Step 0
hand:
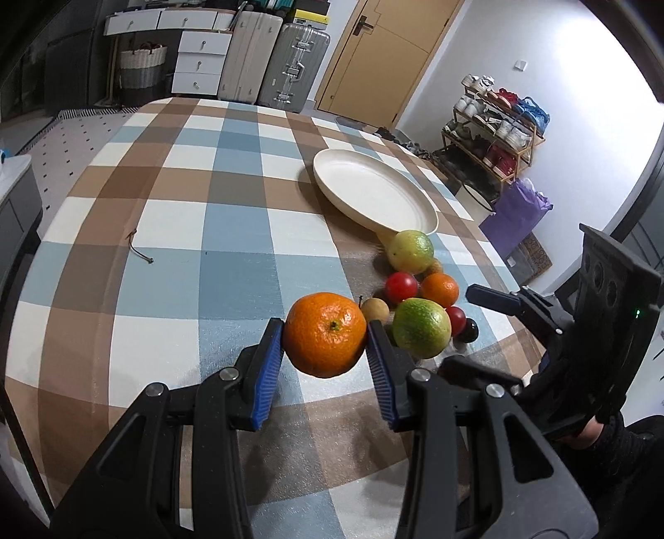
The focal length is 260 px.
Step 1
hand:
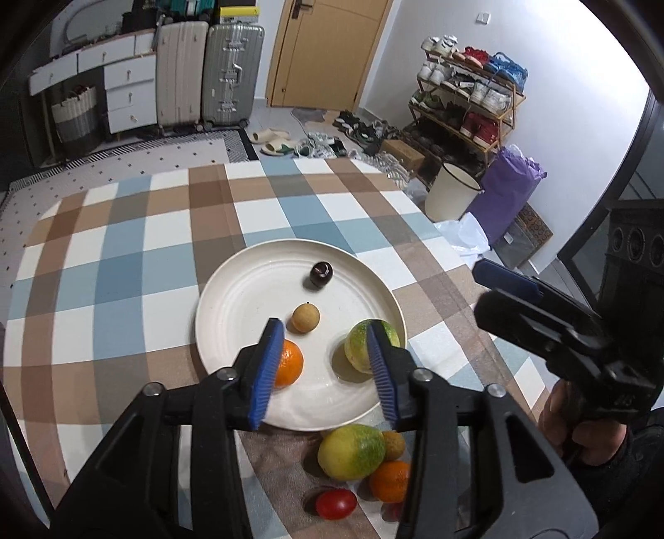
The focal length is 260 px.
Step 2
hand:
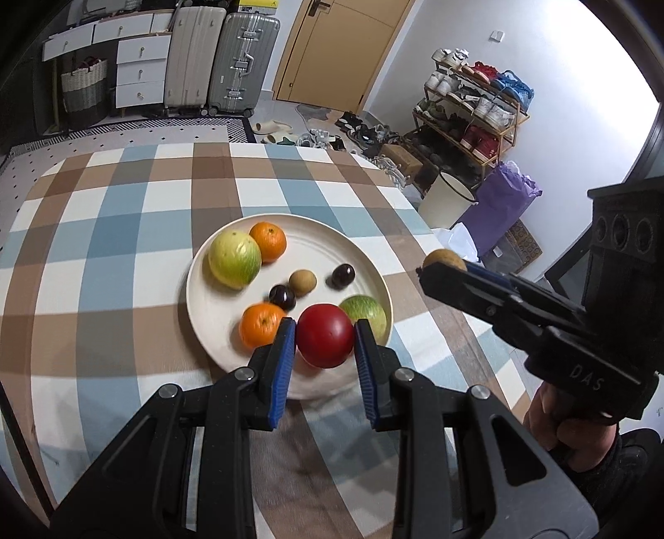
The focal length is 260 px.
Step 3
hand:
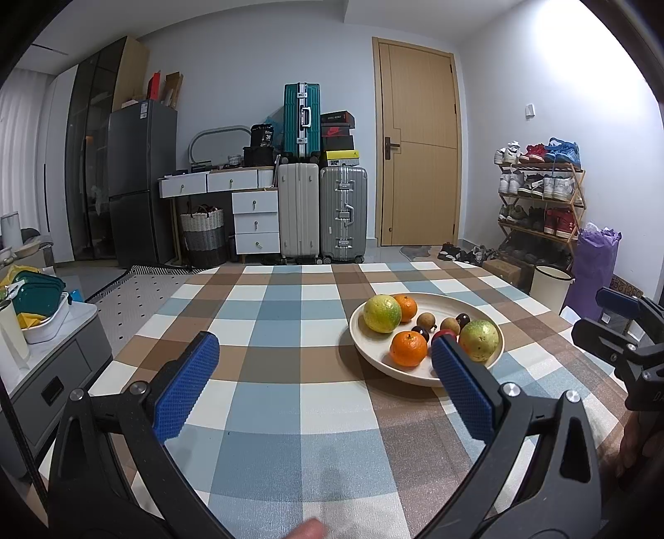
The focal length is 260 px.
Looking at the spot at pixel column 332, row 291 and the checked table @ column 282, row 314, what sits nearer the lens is the checked table @ column 282, row 314.
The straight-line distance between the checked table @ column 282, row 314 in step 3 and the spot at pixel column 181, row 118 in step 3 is 270.9 cm.
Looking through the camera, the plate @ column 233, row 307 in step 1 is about 28.1 cm away.
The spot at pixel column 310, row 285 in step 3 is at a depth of 56.7 cm.
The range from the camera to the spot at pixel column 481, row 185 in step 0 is 174.1 cm.
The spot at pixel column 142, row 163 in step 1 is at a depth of 122.9 cm.
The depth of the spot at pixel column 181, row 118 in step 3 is 209.0 cm.
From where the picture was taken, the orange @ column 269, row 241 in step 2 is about 29.4 cm away.
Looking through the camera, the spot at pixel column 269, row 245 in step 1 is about 32.6 cm away.
